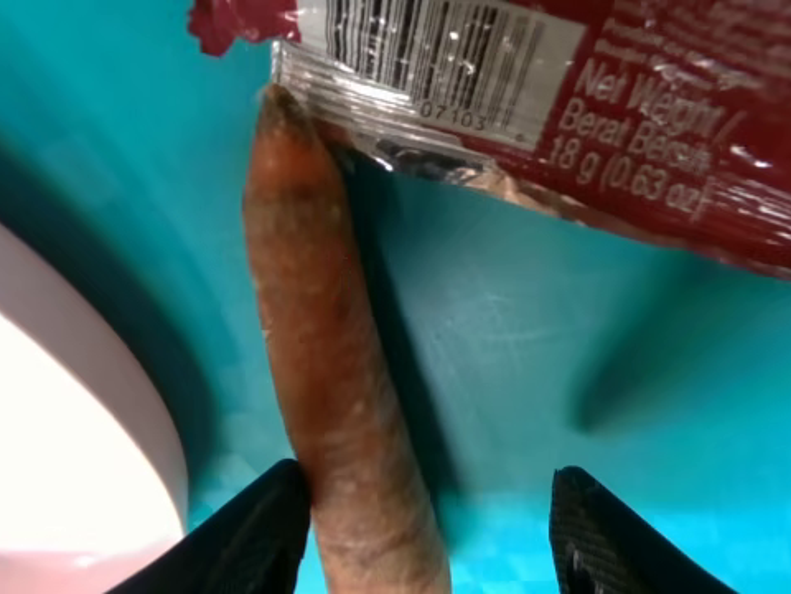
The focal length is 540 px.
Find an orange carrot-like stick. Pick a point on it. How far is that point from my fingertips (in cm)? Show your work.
Where the fingertips would meet: pixel (426, 488), depth ≈ 9.5 cm
Orange carrot-like stick: pixel (381, 545), depth ≈ 9.2 cm
Forward = object depth - fingertip depth = 9.2 - 9.5 = -0.3 cm
Right of the fingertips ≈ -0.8 cm
Down from the fingertips ≈ 0.9 cm
Straight-line distance = √(forward² + right² + down²) = √((-0.3)² + (-0.8)² + 0.9²) = 1.2 cm
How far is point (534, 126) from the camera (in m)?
0.060
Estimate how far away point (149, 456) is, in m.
0.103
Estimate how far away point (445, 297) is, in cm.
9.1
